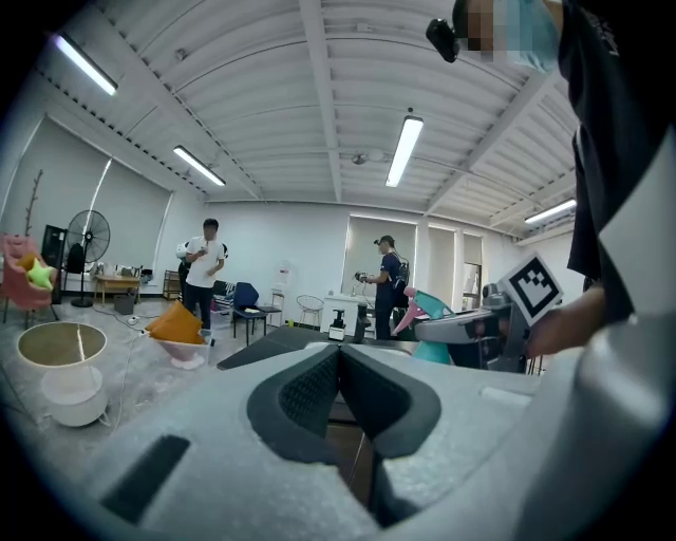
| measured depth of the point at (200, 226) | 354 centimeters. |
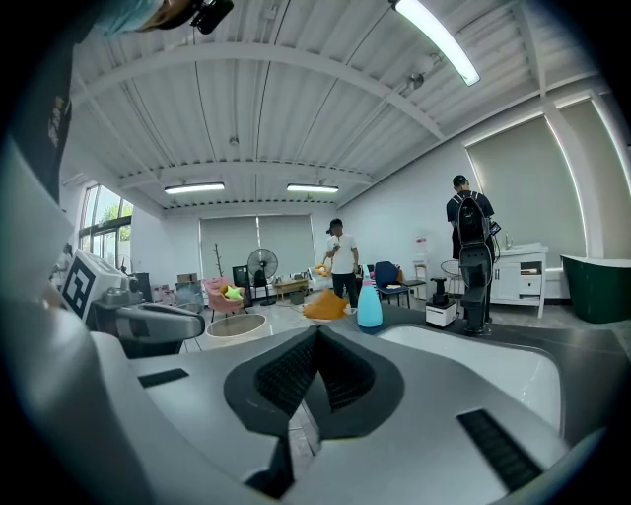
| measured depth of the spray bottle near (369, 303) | 46 centimeters. |
